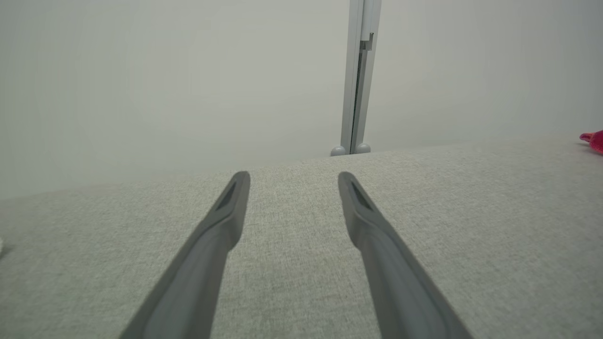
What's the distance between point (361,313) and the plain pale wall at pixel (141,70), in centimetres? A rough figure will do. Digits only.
53
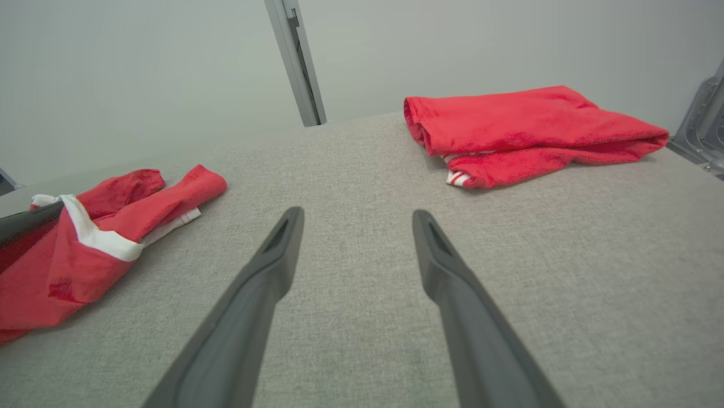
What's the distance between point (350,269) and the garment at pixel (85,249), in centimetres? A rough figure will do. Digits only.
20
